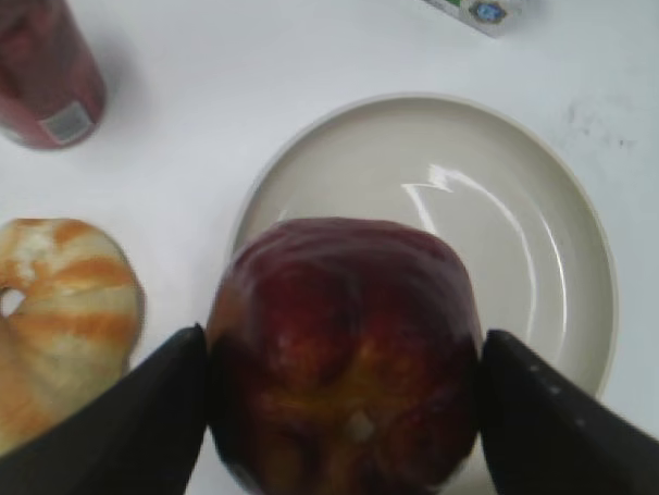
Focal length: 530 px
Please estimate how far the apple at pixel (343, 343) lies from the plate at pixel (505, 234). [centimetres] About 22.8 cm.
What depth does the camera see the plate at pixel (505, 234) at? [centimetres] It's 29.9 cm away.
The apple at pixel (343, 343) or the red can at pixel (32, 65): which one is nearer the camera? The apple is nearer.
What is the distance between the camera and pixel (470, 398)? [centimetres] 10.7 cm from the camera.
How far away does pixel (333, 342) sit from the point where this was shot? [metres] Estimated at 0.094 m.
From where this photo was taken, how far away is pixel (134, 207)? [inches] 10.5 in from the camera.
